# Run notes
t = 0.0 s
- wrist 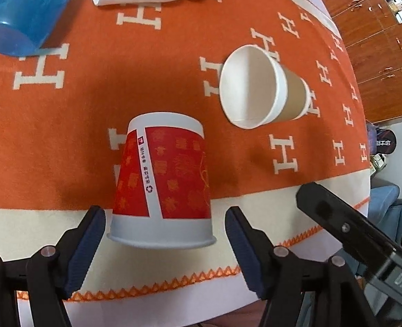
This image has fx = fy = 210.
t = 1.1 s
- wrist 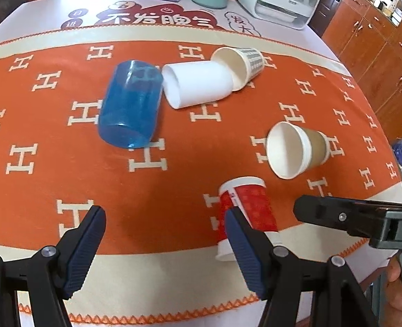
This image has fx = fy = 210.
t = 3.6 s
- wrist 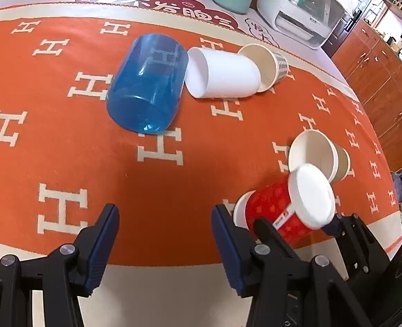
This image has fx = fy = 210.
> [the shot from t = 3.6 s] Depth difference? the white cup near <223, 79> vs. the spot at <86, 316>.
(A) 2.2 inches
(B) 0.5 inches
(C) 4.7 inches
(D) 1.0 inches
(C)
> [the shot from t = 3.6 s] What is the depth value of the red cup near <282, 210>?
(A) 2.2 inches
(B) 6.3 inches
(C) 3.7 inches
(B)
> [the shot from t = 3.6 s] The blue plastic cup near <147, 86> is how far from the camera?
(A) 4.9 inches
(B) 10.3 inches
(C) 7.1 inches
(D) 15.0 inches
(C)
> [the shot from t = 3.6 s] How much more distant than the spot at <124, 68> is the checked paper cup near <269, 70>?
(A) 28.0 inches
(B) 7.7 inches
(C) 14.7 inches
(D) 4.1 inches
(D)
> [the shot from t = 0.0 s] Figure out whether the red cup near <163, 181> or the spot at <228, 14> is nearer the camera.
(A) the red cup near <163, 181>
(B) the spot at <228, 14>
(A)
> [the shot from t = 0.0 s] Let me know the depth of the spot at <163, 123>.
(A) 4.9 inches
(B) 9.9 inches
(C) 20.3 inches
(A)
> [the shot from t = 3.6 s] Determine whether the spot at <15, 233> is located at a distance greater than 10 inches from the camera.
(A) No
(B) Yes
(A)
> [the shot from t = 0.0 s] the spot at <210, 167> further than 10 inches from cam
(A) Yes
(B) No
(B)
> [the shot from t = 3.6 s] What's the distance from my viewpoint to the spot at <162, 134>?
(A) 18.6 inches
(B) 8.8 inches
(B)
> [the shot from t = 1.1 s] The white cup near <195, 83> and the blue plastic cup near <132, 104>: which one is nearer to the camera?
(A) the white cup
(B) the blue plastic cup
(B)
